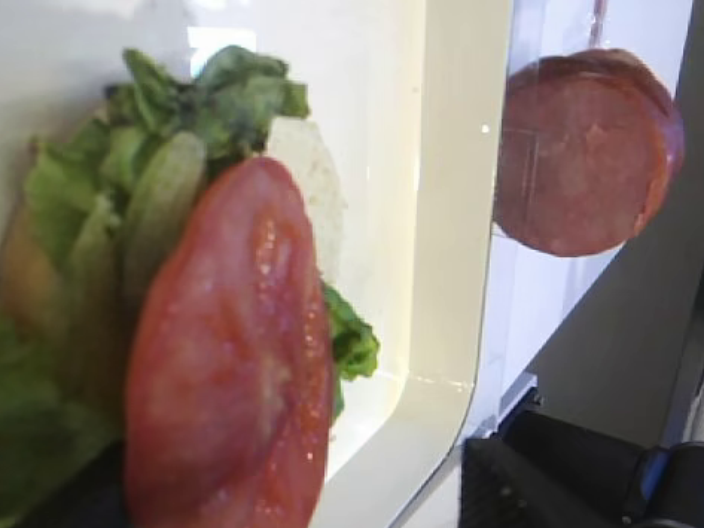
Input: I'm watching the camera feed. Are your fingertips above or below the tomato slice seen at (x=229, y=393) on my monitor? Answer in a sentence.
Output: In the image, the fingertips are below the tomato slice seen at (x=229, y=393).
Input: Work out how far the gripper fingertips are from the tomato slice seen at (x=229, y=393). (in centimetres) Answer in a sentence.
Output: Measured at the fingertips, my distance to the tomato slice seen at (x=229, y=393) is 2 cm.
